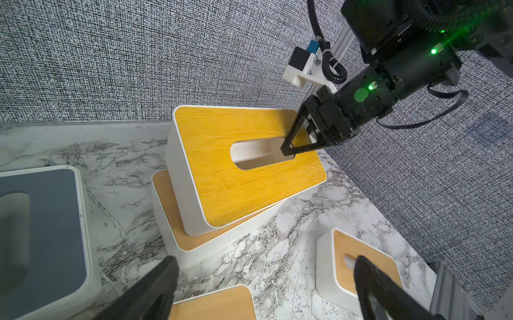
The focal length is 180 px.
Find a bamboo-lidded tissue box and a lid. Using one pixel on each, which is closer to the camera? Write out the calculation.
Bamboo-lidded tissue box: at (232, 174), depth ~ 19.9 cm
Lid: at (52, 215), depth ~ 22.1 cm
Depths: 19.9 < 22.1
Closer to the camera: bamboo-lidded tissue box
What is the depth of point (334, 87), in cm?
21.8
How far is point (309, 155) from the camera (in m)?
0.289
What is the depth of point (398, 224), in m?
0.647
